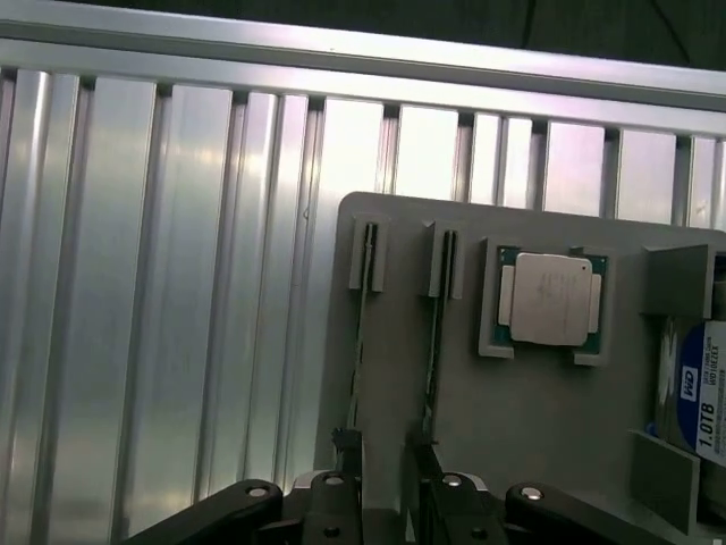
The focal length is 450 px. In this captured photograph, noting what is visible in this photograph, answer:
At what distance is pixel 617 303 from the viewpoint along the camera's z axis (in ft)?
0.75

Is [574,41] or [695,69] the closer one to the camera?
[695,69]

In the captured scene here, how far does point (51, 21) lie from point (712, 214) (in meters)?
0.36

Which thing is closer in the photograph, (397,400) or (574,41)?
(397,400)

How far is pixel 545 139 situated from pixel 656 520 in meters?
0.20

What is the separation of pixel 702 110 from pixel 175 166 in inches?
11.20

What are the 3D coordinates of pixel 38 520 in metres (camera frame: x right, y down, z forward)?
(-0.162, 0.121, 0.221)

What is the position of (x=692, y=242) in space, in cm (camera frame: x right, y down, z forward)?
(17.3, -1.9, 23.1)

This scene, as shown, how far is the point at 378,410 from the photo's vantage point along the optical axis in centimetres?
22.2

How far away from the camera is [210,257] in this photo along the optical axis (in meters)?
0.23

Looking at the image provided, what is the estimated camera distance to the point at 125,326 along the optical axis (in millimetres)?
225

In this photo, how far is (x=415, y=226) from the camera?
0.23m

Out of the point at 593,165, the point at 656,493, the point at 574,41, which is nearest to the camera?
the point at 656,493

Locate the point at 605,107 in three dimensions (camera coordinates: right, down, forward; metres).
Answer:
(0.131, -0.092, 0.238)

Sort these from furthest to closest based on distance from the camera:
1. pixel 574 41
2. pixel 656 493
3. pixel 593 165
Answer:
pixel 574 41, pixel 593 165, pixel 656 493

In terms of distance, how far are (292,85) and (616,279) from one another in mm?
196

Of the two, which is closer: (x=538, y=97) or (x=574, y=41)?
(x=538, y=97)

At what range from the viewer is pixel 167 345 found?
0.23 m

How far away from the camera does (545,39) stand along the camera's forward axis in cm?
108.2

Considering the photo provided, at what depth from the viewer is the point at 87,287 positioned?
0.23 metres

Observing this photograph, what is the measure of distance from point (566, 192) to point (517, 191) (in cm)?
2.6

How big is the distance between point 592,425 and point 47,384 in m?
0.28

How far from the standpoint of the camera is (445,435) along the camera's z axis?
0.729ft
